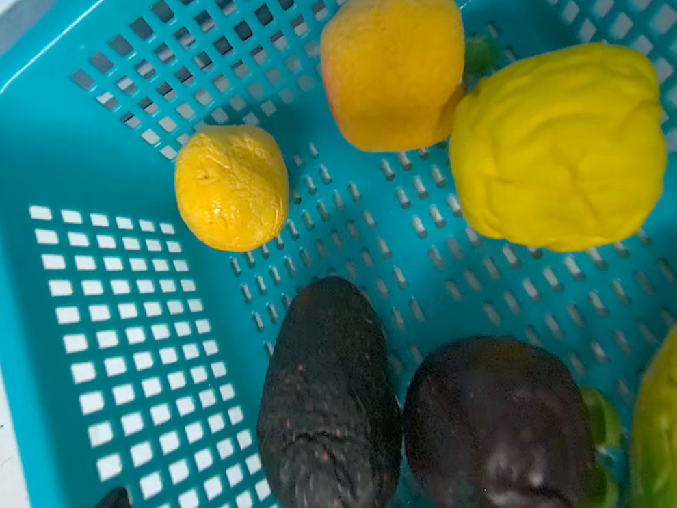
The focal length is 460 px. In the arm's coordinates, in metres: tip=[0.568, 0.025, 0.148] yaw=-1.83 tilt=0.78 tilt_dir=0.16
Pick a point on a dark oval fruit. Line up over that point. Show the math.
Dark oval fruit: pixel (326, 409)
Where the gripper would land: (357, 443)
Gap right in the image ~ -0.011 m
Gap up in the image ~ 0.010 m
Image right, in the arm's axes = (cos(yaw), sin(yaw)) = (cos(-1.83), sin(-1.83)) = (-0.256, -0.967)
Image up, in the arm's axes = (-sin(yaw), cos(yaw)) = (0.967, -0.256)
Move = gap right * image right + gap up * image up = -0.011 * (-0.256, -0.967) + 0.010 * (0.967, -0.256) = (0.012, 0.008) m
New position = tip + move = (0.568, 0.025) + (0.012, 0.008) = (0.580, 0.033) m
Distance to move = sqrt(0.012**2 + 0.008**2) = 0.014 m
Lined up already (within 0.02 m)? 0.014 < 0.02, so yes
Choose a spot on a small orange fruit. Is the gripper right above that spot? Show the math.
Small orange fruit: pixel (232, 188)
Where the gripper would land: (357, 443)
Gap right in the image ~ -0.051 m
Gap up in the image ~ 0.094 m
Image right, in the arm's axes = (cos(yaw), sin(yaw)) = (cos(-1.83), sin(-1.83)) = (-0.256, -0.967)
Image up, in the arm's axes = (-sin(yaw), cos(yaw)) = (0.967, -0.256)
Move = gap right * image right + gap up * image up = -0.051 * (-0.256, -0.967) + 0.094 * (0.967, -0.256) = (0.104, 0.025) m
New position = tip + move = (0.568, 0.025) + (0.104, 0.025) = (0.672, 0.050) m
Distance to move = sqrt(0.104**2 + 0.025**2) = 0.107 m
Lined up (within 0.02 m)? 0.107 >= 0.02, so no
